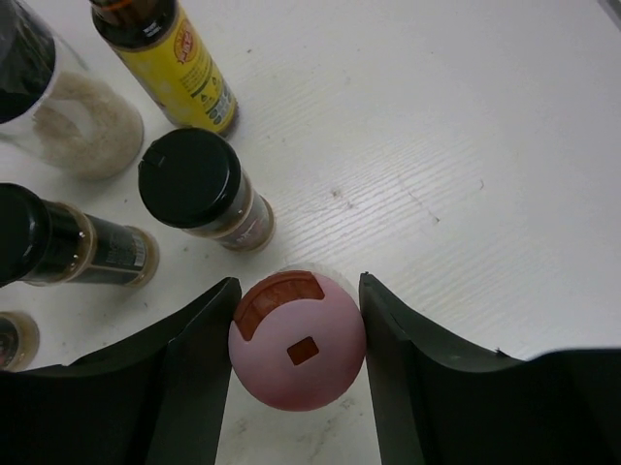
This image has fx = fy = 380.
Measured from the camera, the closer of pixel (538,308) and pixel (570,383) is pixel (570,383).
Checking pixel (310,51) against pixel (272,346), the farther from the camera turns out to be pixel (310,51).
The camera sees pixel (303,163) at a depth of 255 mm.
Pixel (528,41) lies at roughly 261 mm from the camera.
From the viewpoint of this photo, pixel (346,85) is 262 mm away.
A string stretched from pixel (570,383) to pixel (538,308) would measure 235 mm.
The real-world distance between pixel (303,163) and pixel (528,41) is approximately 178 mm.
